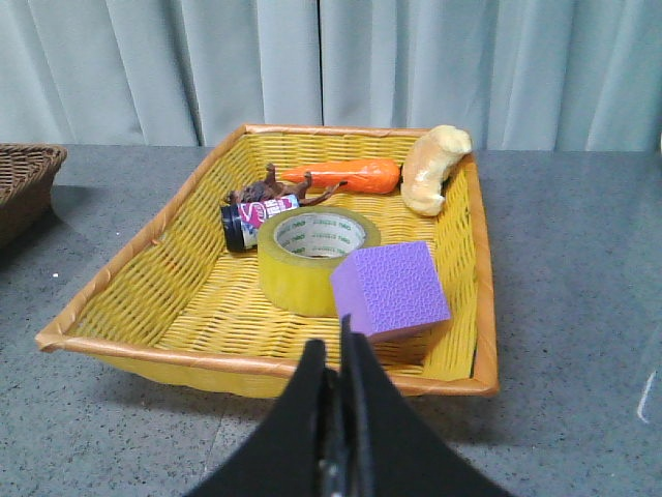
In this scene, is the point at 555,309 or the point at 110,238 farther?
the point at 110,238

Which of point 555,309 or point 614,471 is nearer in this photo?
point 614,471

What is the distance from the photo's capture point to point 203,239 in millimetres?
506

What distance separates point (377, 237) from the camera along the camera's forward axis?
17.59 inches

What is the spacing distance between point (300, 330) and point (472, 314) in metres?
0.143

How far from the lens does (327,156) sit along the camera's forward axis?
2.071 feet

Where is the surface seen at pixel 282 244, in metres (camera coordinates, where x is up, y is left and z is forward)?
(-0.008, 0.041, 0.470)

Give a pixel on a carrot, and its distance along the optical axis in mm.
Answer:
(341, 176), 605 mm

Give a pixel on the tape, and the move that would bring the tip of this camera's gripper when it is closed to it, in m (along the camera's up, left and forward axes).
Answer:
(305, 258), offset (0.014, 0.021, 0.302)

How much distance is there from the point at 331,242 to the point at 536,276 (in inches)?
7.77

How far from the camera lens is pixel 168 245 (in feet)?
1.525

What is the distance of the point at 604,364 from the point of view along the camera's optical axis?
39.0 cm

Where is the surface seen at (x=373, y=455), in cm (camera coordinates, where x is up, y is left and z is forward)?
(-3.0, -0.6, 7.0)

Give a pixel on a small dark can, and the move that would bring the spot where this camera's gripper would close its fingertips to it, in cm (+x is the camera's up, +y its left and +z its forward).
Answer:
(253, 220), offset (4.8, 7.5, 38.3)

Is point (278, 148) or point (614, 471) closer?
point (614, 471)

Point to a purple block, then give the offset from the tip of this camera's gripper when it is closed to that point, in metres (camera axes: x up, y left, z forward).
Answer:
(392, 291), offset (-0.006, -0.042, 0.238)

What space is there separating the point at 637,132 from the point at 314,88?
45.2 cm

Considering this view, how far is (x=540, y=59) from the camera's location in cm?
67.8

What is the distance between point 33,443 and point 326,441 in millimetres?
344

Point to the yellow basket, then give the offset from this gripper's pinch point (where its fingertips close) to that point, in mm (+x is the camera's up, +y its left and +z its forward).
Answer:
(136, 283), offset (-6, 158, 297)

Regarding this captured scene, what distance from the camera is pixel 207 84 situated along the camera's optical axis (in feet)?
2.421

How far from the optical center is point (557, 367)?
0.389m
